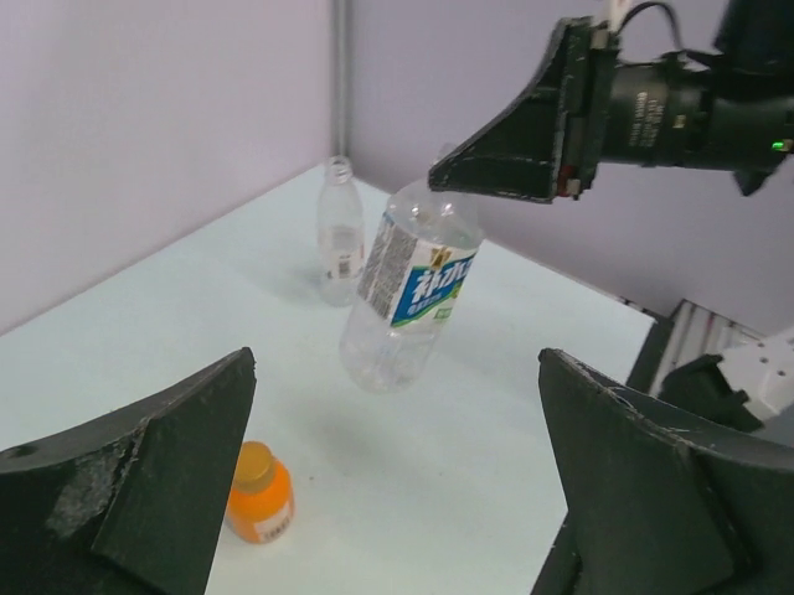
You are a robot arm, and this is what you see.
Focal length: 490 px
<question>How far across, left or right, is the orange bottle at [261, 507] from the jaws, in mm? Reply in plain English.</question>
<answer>Maybe 124 mm to the left.</answer>
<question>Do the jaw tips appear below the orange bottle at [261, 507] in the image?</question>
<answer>No.</answer>
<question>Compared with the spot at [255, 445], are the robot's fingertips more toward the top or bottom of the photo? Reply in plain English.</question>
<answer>The robot's fingertips are nearer the top of the photo than the spot at [255, 445].</answer>
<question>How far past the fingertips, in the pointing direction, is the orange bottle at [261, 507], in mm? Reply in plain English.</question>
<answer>Looks like 51 mm.</answer>
